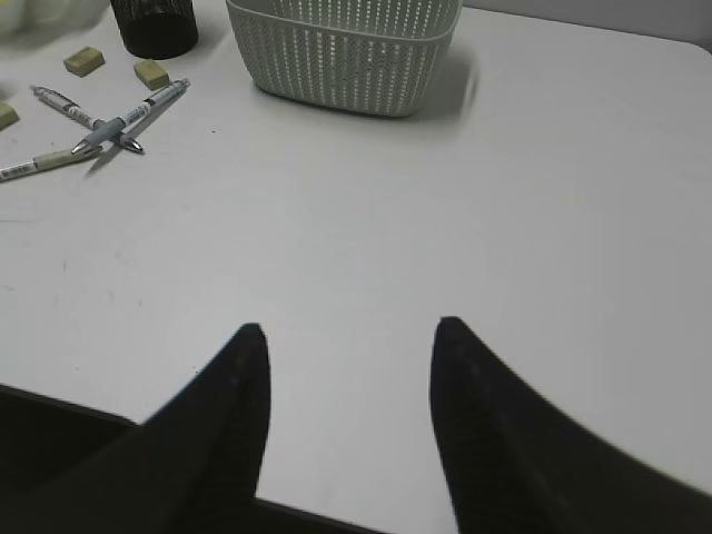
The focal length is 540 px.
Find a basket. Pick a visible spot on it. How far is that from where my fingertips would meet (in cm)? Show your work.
Where the fingertips would meet: pixel (352, 360), depth: about 12.1 cm
Basket: pixel (346, 57), depth: about 47.6 cm
Ahead = object depth - fingertip depth = 47.6 - 12.1 = 35.5 cm
Right of the fingertips: about -0.9 cm
Down from the fingertips: about -19.0 cm
Distance = sqrt(ahead^2 + right^2 + down^2) = sqrt(35.5^2 + (-0.9)^2 + (-19.0)^2) = 40.3 cm
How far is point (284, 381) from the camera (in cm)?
36.0
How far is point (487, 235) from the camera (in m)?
0.442
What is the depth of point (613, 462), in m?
0.069
